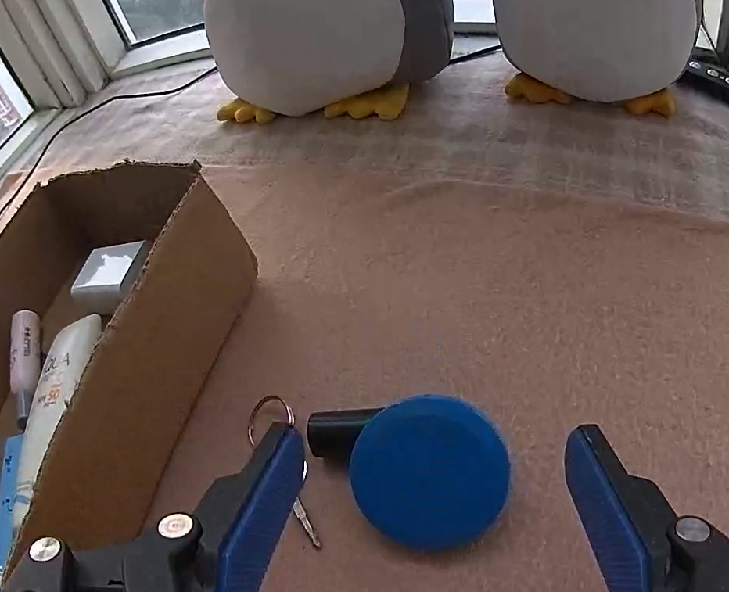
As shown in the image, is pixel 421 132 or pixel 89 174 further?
pixel 421 132

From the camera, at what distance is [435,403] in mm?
139

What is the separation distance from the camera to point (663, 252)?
0.588 ft

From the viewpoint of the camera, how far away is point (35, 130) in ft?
1.65

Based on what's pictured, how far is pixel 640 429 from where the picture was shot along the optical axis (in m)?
0.14

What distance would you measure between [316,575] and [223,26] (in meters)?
0.32

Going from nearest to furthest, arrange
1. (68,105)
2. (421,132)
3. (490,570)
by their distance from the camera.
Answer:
(490,570) → (421,132) → (68,105)

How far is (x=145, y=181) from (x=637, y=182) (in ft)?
0.79

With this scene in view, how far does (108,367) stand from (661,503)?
162 mm

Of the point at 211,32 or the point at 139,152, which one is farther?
the point at 139,152

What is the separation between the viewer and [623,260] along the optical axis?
183mm

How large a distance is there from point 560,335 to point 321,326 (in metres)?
0.10

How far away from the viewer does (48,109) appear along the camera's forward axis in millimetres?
520

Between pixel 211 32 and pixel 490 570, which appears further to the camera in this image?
pixel 211 32

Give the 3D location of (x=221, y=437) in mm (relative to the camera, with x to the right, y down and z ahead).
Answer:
(-60, 57, 188)

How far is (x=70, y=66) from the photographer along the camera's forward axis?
1.630 feet

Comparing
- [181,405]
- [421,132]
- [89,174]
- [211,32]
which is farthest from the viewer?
[211,32]

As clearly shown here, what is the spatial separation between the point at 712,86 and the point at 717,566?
30.5 cm

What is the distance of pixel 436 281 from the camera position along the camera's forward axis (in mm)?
204

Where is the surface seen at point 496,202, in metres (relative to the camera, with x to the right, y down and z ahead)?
(0.062, -0.045, 0.221)

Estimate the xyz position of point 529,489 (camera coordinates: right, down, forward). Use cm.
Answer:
(5.3, 6.4, 14.4)

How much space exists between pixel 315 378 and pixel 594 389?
4.23 inches

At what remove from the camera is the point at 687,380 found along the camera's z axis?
0.15 metres
